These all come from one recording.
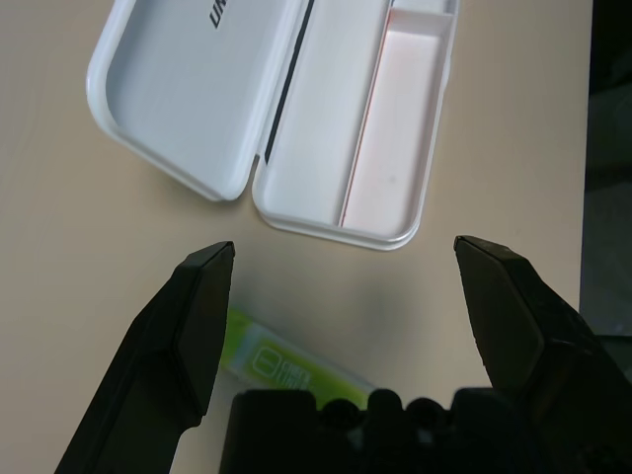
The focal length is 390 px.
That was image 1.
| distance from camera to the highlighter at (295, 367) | 18.7 cm |
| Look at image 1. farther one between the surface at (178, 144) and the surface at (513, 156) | the surface at (513, 156) |
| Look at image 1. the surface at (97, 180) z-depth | 21.9 cm |
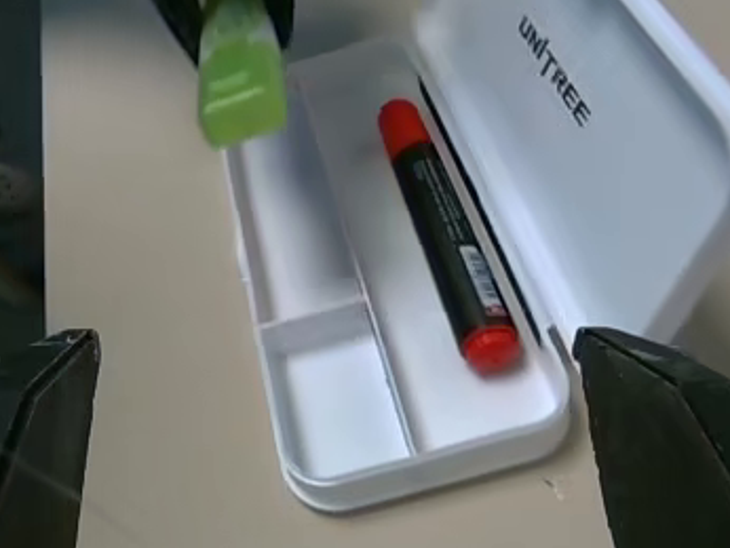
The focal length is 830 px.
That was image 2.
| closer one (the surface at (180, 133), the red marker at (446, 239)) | the red marker at (446, 239) |
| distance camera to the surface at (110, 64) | 42.5 cm |
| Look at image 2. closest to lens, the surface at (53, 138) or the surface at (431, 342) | the surface at (431, 342) |
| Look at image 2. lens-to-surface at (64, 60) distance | 43.6 cm |
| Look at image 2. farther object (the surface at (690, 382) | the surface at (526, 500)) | the surface at (526, 500) |
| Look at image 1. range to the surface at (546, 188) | 21.1 cm |
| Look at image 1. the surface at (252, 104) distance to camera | 20.6 cm |
